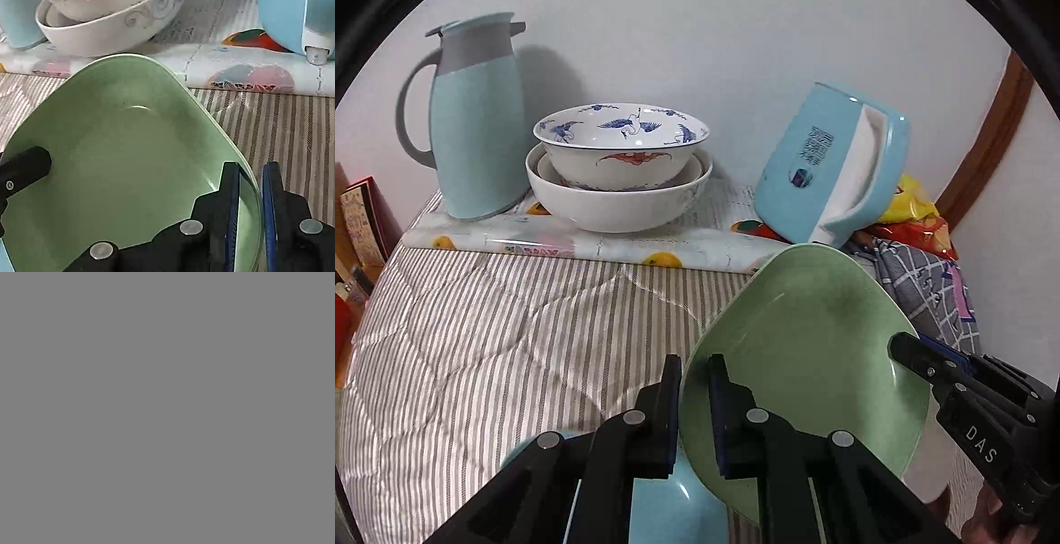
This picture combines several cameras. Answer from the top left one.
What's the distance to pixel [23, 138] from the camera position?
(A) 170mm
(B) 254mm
A
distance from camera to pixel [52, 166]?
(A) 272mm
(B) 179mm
B
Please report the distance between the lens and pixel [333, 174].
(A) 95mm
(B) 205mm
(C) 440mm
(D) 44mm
B
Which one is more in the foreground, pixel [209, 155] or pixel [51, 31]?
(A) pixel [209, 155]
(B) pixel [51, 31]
A
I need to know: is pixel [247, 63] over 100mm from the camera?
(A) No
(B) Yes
B
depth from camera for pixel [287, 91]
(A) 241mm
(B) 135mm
A
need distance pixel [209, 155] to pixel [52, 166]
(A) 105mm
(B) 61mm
A
